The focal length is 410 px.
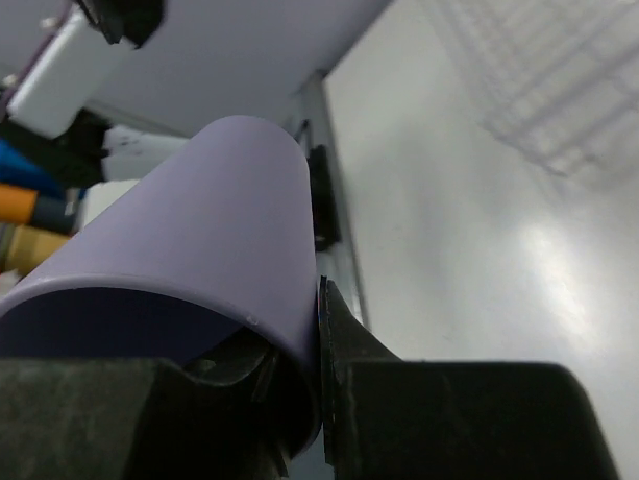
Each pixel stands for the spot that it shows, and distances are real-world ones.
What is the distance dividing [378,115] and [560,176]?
31.7cm

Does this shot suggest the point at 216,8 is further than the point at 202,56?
No

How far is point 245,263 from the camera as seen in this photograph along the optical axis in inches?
3.87

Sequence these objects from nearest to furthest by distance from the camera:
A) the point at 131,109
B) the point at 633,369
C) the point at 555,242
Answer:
1. the point at 633,369
2. the point at 555,242
3. the point at 131,109

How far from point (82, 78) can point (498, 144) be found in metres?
0.46

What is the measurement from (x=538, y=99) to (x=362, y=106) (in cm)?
30.9

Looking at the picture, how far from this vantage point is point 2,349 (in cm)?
9.6

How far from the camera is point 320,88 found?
80.3 centimetres

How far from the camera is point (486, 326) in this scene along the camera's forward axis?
416mm

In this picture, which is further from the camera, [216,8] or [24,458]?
[216,8]

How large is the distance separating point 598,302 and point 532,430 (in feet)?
1.25

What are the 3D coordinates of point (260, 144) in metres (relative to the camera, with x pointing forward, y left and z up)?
(0.168, 0.024, 0.039)

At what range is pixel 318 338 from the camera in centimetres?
8.9

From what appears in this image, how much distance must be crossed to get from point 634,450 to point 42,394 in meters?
0.40

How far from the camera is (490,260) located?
0.43m

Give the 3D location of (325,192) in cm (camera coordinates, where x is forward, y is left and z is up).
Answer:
(68.0, -1.0, 7.8)

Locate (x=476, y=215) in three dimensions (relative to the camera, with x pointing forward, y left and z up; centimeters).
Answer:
(45.5, -17.6, 2.7)

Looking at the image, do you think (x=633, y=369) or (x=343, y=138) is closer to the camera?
(x=633, y=369)

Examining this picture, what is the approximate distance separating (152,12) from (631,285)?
1.568ft

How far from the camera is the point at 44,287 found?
0.08 metres

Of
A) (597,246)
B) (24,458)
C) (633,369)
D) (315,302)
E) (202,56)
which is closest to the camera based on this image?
(24,458)

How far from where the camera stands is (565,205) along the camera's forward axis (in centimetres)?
38.0

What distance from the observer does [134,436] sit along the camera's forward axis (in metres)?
0.03
